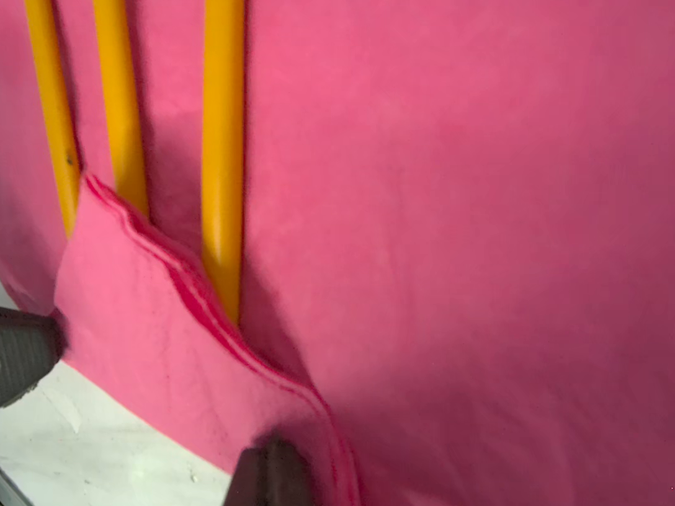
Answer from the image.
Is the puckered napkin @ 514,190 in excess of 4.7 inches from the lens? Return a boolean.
False
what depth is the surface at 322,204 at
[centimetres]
7.5 centimetres
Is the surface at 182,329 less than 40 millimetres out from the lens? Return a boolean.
False
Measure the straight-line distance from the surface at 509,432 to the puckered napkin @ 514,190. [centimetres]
3.4 centimetres
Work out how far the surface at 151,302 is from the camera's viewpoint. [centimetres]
9.1 centimetres
